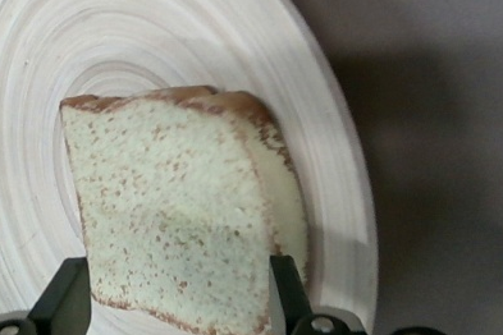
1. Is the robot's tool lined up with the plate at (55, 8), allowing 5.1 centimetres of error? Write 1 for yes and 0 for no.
0
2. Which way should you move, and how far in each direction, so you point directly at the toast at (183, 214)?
right: 0.0 centimetres, then up: 0.6 centimetres
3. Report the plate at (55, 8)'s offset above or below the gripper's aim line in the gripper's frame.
up: 9.6 centimetres
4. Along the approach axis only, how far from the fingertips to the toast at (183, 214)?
about 4.5 centimetres
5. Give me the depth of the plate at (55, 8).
about 26.9 centimetres
